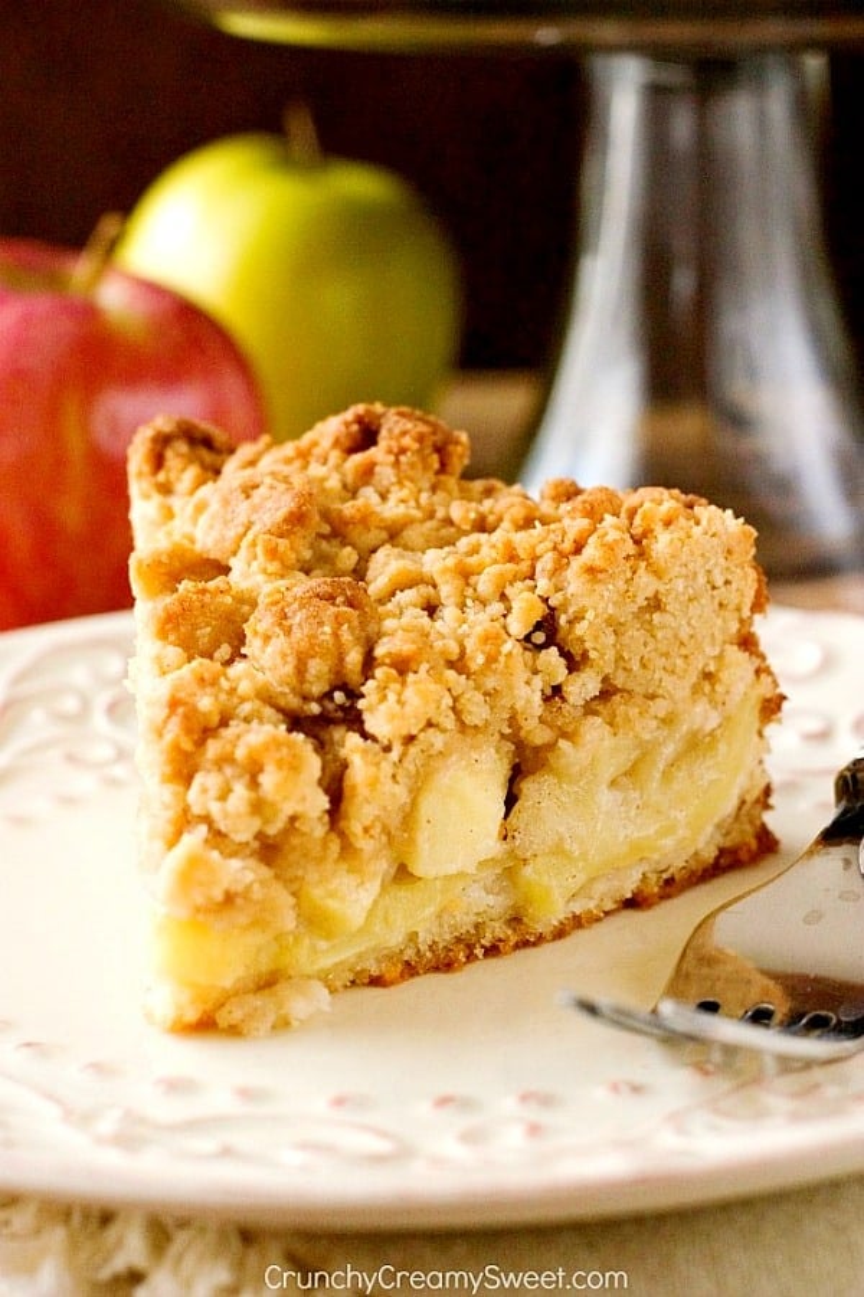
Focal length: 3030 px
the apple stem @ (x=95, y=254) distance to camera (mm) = 609
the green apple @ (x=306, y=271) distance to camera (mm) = 663
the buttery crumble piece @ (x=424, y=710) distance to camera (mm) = 417
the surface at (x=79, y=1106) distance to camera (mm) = 392
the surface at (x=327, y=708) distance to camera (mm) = 422
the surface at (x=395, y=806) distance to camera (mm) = 419
